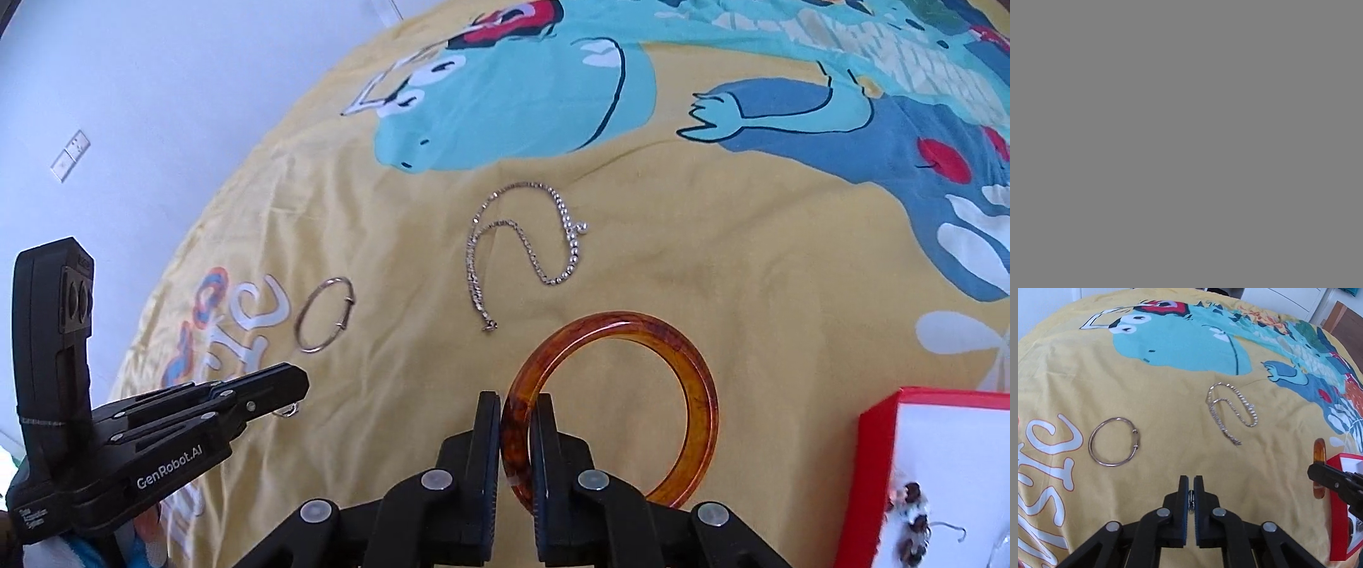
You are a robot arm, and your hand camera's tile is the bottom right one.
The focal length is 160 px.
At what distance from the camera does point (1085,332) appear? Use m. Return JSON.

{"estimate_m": 0.305}

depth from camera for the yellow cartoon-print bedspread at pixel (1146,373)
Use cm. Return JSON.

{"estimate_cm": 25.2}

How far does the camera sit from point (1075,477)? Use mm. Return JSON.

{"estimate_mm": 149}

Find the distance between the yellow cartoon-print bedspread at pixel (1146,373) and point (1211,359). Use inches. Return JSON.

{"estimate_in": 5.4}

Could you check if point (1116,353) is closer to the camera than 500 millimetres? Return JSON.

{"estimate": true}

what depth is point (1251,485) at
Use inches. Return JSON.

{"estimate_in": 7.5}

